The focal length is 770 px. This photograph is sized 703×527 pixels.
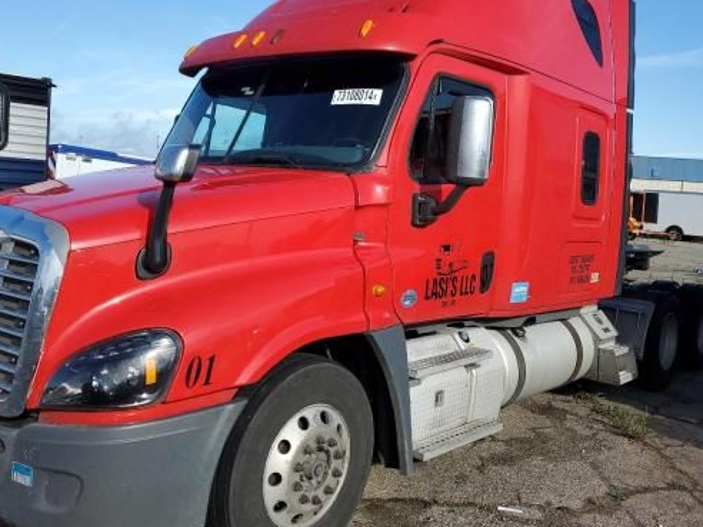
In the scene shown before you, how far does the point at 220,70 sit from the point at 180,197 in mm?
1678

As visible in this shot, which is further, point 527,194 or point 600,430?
point 600,430

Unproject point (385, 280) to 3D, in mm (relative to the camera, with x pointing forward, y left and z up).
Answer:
(4113, -178, -90)

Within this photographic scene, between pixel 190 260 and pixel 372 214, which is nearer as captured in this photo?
pixel 190 260

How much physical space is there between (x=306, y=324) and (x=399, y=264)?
817 millimetres

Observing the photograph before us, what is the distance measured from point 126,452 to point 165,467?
7.1 inches

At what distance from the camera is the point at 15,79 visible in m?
7.83

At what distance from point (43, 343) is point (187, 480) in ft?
2.65

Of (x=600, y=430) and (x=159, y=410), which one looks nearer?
(x=159, y=410)

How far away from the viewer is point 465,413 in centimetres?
484

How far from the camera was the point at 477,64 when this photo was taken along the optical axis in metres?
4.71

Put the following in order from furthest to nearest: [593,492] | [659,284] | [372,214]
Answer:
[659,284] > [593,492] > [372,214]

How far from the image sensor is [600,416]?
6.67 m

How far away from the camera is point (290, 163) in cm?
427

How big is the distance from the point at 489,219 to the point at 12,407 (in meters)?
2.96

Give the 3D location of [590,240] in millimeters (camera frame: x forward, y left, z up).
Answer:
(6134, -1897, 183)

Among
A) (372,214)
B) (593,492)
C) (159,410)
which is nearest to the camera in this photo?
(159,410)

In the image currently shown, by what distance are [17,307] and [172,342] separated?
68cm

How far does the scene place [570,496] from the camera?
4865mm

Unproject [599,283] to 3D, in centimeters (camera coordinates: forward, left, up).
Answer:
(647, -207, -16)

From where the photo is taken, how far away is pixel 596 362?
692cm

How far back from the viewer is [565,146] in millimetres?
5567

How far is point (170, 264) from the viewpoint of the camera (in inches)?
131
